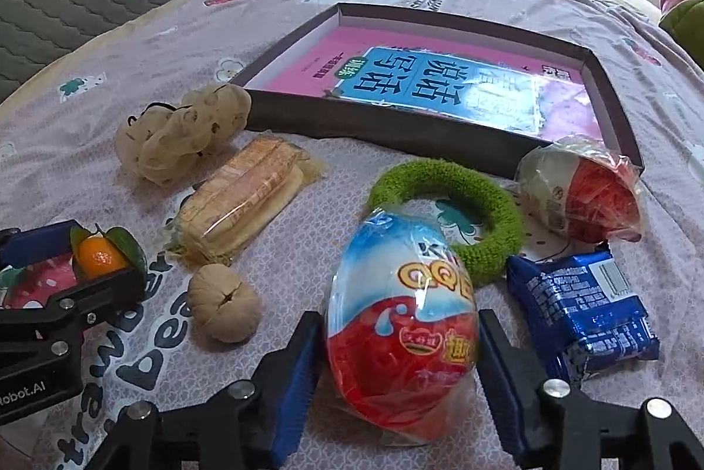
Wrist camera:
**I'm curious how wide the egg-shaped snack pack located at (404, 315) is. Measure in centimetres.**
4.4 cm.

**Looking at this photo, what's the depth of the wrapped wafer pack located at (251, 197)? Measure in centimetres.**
16.6 cm.

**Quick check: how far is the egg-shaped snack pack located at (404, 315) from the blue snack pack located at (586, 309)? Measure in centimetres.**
8.4 cm.

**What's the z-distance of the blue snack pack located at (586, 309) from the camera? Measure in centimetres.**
13.0 cm.

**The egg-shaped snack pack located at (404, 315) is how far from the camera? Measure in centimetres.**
9.2 cm.

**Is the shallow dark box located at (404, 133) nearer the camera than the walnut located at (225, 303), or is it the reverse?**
The walnut.

